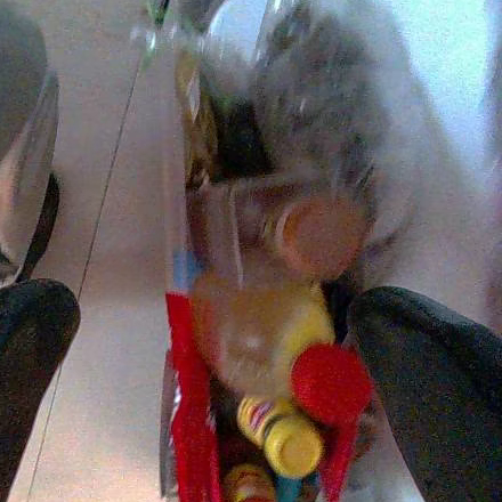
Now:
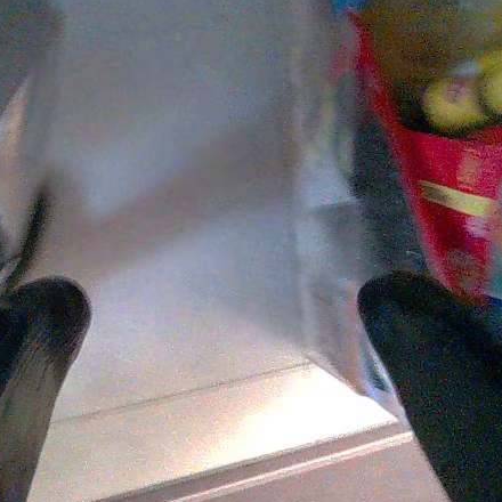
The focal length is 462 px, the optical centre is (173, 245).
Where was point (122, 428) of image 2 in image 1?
out of view
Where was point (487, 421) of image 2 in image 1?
on the gripper
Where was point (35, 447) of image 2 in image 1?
on the gripper
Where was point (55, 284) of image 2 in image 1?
on the gripper
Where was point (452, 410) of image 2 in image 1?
on the gripper
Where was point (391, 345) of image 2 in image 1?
on the gripper
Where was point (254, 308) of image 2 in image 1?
out of view
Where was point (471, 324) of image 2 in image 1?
on the gripper
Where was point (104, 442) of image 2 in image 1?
out of view
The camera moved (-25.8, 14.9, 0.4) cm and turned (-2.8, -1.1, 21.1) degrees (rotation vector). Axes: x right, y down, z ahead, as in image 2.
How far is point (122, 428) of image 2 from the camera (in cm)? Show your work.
Match in image 1: out of view, so can't triangulate
Depth ≈ 57.5 cm
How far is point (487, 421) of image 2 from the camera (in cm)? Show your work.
Match in image 1: it moves with the camera, so can't triangulate
Depth ≈ 6.8 cm
